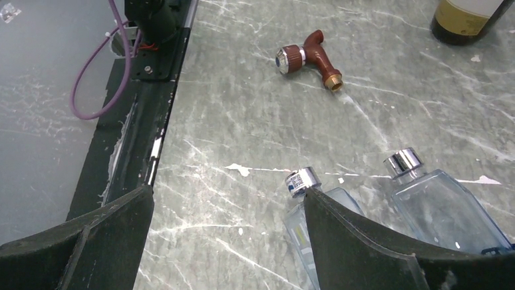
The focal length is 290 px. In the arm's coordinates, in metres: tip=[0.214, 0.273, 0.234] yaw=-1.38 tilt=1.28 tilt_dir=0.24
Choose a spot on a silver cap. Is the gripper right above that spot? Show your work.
Silver cap: pixel (404, 161)
Where the gripper would land: (265, 246)
Error right in the picture ≈ 0.152 m
Error up in the picture ≈ 0.073 m
Picture right, in the arm's axes = (cos(yaw), sin(yaw)) = (cos(-1.38), sin(-1.38)) = (0.190, -0.982)
Picture up, in the arm's axes = (-sin(yaw), cos(yaw)) = (0.982, 0.190)
Move = error right * picture right + error up * picture up = 0.152 * (0.190, -0.982) + 0.073 * (0.982, 0.190) = (0.101, -0.135) m
Target = tip + move = (0.214, 0.273) + (0.101, -0.135) = (0.315, 0.138) m
Length of the move = sqrt(0.101^2 + (-0.135)^2) = 0.169 m
Lined up (within 0.02 m)? 0.169 >= 0.02, so no
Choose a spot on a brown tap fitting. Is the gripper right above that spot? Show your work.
Brown tap fitting: pixel (294, 55)
Where the gripper would land: (265, 246)
Error right in the picture ≈ 0.055 m
Error up in the picture ≈ 0.256 m
Picture right, in the arm's axes = (cos(yaw), sin(yaw)) = (cos(-1.38), sin(-1.38)) = (0.190, -0.982)
Picture up, in the arm's axes = (-sin(yaw), cos(yaw)) = (0.982, 0.190)
Move = error right * picture right + error up * picture up = 0.055 * (0.190, -0.982) + 0.256 * (0.982, 0.190) = (0.262, -0.005) m
Target = tip + move = (0.214, 0.273) + (0.262, -0.005) = (0.476, 0.268) m
Length of the move = sqrt(0.262^2 + (-0.005)^2) = 0.262 m
Lined up (within 0.02 m)? 0.262 >= 0.02, so no
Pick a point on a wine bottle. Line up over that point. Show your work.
Wine bottle: pixel (464, 19)
Where the gripper would land: (265, 246)
Error right in the picture ≈ 0.272 m
Error up in the picture ≈ 0.267 m
Picture right, in the arm's axes = (cos(yaw), sin(yaw)) = (cos(-1.38), sin(-1.38)) = (0.190, -0.982)
Picture up, in the arm's axes = (-sin(yaw), cos(yaw)) = (0.982, 0.190)
Move = error right * picture right + error up * picture up = 0.272 * (0.190, -0.982) + 0.267 * (0.982, 0.190) = (0.314, -0.216) m
Target = tip + move = (0.214, 0.273) + (0.314, -0.216) = (0.528, 0.057) m
Length of the move = sqrt(0.314^2 + (-0.216)^2) = 0.381 m
Lined up already (within 0.02 m)? 0.381 >= 0.02, so no
